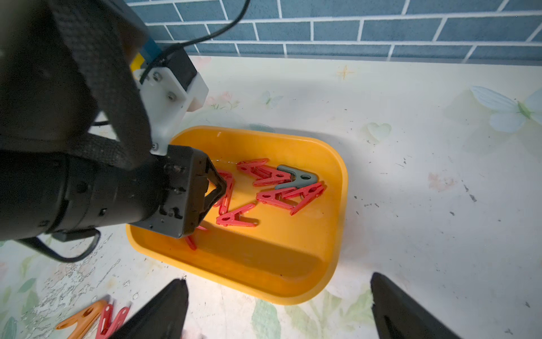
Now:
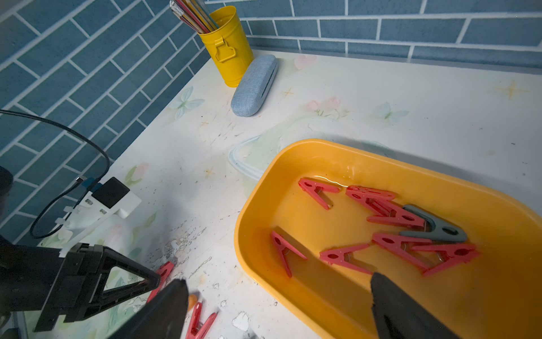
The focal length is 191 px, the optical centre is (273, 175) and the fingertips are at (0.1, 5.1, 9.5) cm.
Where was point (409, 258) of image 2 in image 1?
[281, 204]
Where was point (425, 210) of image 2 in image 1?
[291, 166]
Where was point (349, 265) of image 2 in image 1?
[239, 222]
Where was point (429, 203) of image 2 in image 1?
[292, 161]
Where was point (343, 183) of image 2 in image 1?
[234, 161]
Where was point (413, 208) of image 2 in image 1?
[283, 167]
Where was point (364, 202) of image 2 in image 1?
[249, 171]
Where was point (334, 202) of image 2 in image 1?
[228, 177]
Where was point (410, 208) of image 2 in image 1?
[281, 168]
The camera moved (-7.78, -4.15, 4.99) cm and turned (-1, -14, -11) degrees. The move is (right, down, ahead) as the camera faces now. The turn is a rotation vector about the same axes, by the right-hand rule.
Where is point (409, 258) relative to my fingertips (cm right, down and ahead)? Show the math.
Match in image 1: (281, 204)
Lens distortion: small
Without the rotation = (281, 204) rotated by (1, 14, 11) degrees = (323, 207)
Disparity in x = 323 - 409 = -86 px
Pixels from centre = 323 - 273 = 50 px
Depth = (focal length * move right - pixels from centre * move ahead) / disparity = (191 * (-7.78) - 50 * 4.99) / (-86) = (-1485.98 - 249.5) / (-86) = -1735.48 / (-86) = 20.2 cm
Right of the camera ≈ 14.5 cm
Down from the camera ≈ 8.2 cm
Offset = (right, down, depth) - fingertips = (14.5, 8.2, 20.2) - (0.1, 5.1, 9.5) = (14.4, 3.1, 10.7) cm
Between the fingers? no
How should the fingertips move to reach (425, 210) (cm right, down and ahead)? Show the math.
Match in image 1: (291, 166)
Lens distortion: small
Without the rotation = (291, 166) rotated by (1, 14, 11) degrees = (342, 171)
Disparity in x = 342 - 425 = -83 px
Pixels from centre = 342 - 273 = 69 px
Depth = (focal length * move right - pixels from centre * move ahead) / disparity = (191 * (-7.78) - 69 * 4.99) / (-83) = (-1485.98 - 344.31) / (-83) = -1830.29 / (-83) = 22.1 cm
Right of the camera ≈ 17.7 cm
Down from the camera ≈ 3.7 cm
Offset = (right, down, depth) - fingertips = (17.7, 3.7, 22.1) - (0.1, 5.1, 9.5) = (17.6, -1.4, 12.6) cm
Between the fingers? no
